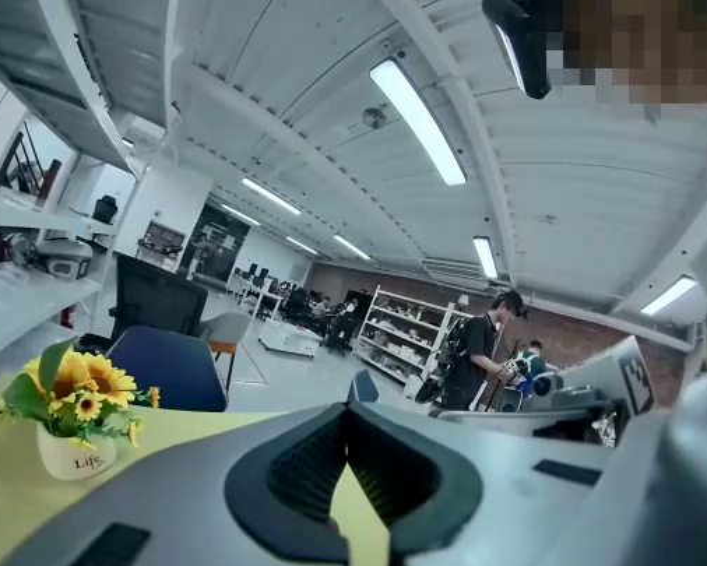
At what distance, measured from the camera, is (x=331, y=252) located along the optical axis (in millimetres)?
4940

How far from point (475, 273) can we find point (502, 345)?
1.480 meters

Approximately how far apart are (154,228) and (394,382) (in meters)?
6.116

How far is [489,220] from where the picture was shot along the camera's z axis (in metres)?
2.568

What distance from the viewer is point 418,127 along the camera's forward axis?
4.455 ft

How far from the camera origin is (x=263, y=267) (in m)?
4.525

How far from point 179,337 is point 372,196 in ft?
10.549

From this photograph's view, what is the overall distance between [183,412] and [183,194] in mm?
5211

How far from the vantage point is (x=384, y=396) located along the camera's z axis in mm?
3219

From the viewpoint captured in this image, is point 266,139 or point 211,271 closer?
point 266,139

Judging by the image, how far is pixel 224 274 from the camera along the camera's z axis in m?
4.484

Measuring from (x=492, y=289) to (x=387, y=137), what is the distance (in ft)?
11.478

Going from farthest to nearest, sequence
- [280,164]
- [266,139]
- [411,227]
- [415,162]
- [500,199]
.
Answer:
[411,227] > [280,164] > [266,139] > [415,162] > [500,199]

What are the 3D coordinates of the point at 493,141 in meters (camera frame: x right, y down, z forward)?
(1.228, -1.241, 1.497)

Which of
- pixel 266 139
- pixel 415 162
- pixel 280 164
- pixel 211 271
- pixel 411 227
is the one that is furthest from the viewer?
pixel 211 271

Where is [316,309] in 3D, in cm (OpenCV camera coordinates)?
(-79.9, 57.2, 447.9)

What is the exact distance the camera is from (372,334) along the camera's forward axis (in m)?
4.847

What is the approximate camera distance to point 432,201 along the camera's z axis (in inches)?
110.03

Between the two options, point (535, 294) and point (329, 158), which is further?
point (535, 294)

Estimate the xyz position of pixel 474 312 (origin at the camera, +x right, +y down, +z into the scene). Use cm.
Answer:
(250.3, 57.6, 404.9)

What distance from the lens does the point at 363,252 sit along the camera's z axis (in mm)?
4892

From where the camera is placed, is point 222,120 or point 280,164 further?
point 280,164

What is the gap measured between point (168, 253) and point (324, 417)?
5.400 metres
